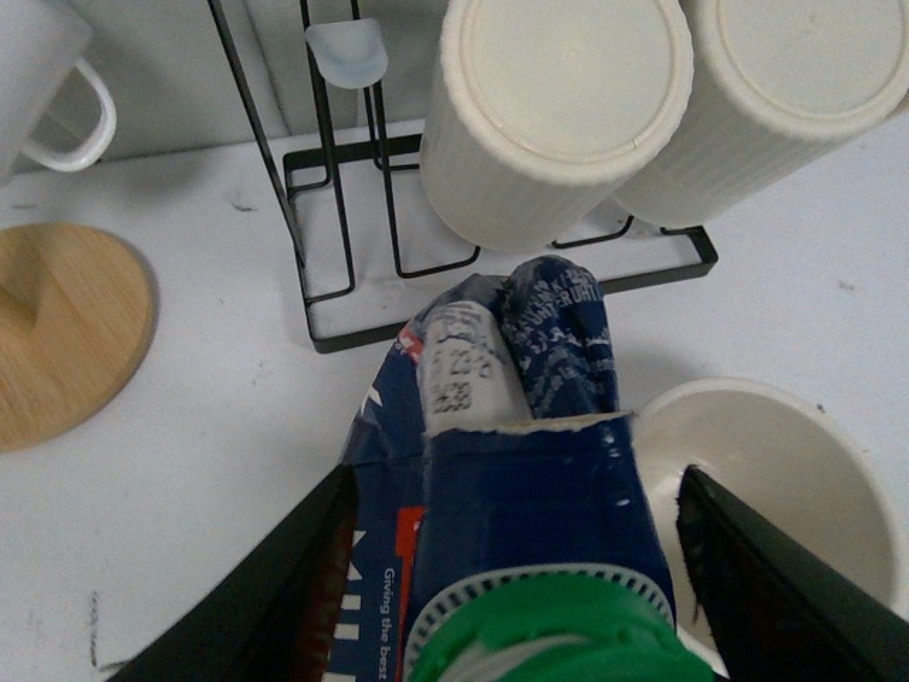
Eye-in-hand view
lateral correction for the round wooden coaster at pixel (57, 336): left
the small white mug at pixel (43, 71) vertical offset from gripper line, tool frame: up: 5.6 centimeters
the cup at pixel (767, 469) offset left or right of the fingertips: right: 11.6 centimeters
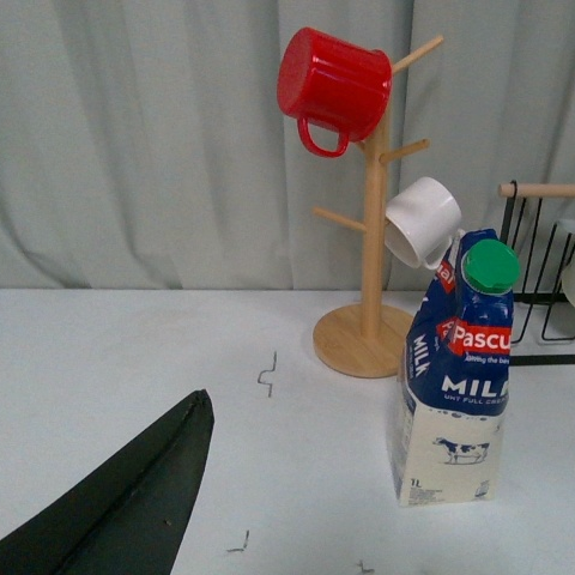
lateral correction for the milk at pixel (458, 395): right
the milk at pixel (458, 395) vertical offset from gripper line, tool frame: down: 12.6 centimeters
